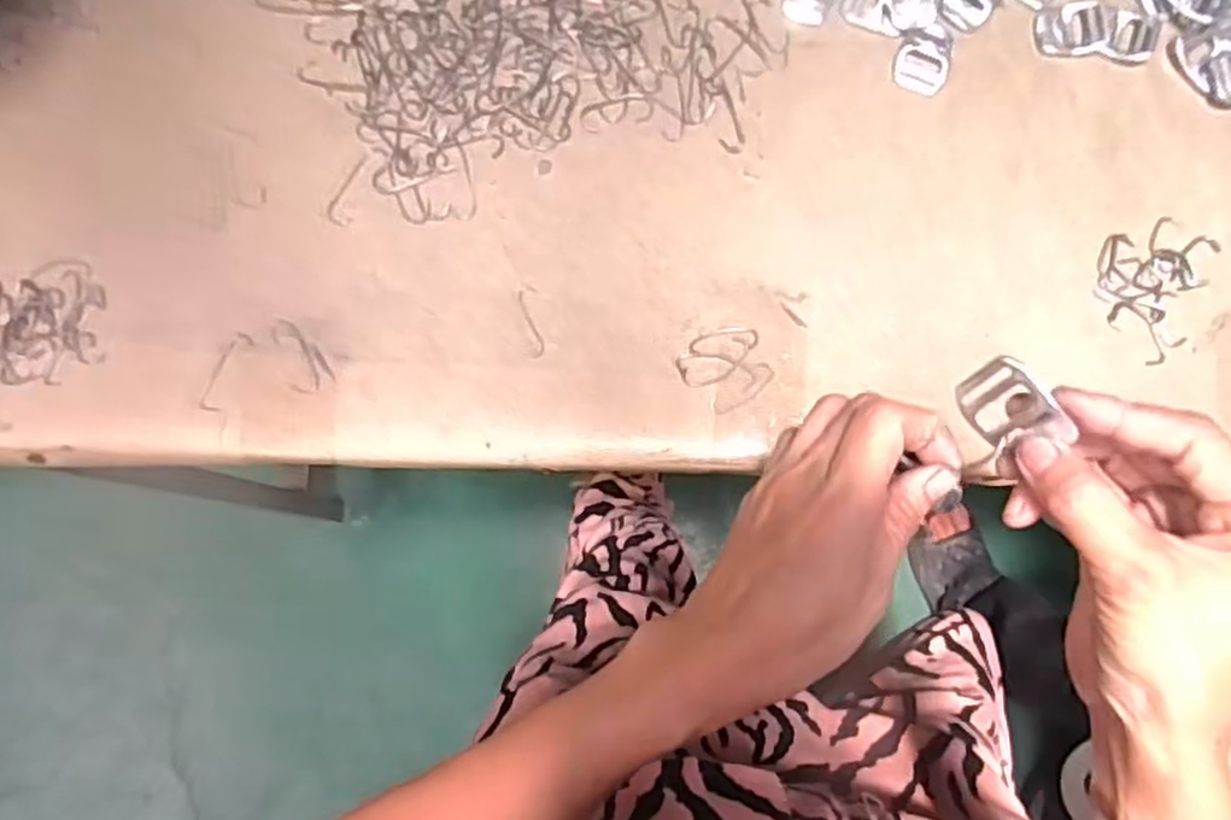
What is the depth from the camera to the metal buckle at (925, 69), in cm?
46.9
